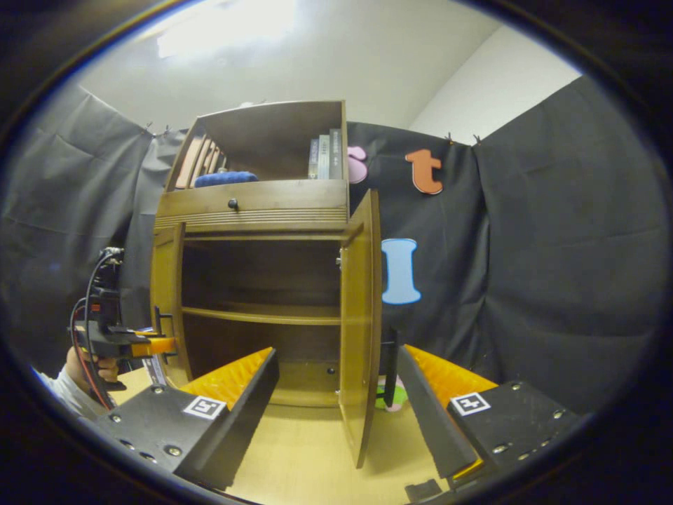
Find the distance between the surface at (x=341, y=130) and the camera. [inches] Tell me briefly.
Relative to the camera, the surface at (x=341, y=130) sits at a depth of 25.0 in.
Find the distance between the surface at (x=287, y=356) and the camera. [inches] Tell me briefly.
Relative to the camera, the surface at (x=287, y=356) sits at a depth of 32.2 in.
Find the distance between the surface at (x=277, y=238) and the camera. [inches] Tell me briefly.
Relative to the camera, the surface at (x=277, y=238) sits at a depth of 20.4 in.
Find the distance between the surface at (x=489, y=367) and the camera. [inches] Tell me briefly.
Relative to the camera, the surface at (x=489, y=367) sits at a depth of 29.7 in.
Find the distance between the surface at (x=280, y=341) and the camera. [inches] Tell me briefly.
Relative to the camera, the surface at (x=280, y=341) sits at a depth of 32.7 in.
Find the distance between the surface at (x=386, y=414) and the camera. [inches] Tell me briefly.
Relative to the camera, the surface at (x=386, y=414) sits at a depth of 18.9 in.
